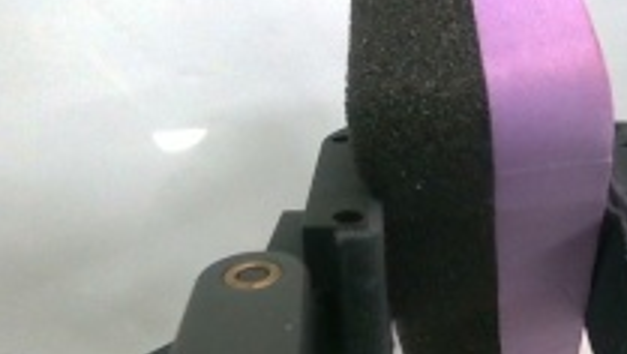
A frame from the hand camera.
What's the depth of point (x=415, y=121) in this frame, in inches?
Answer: 3.3 in
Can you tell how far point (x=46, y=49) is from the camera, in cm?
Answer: 16.2 cm
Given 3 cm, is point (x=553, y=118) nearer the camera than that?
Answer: no
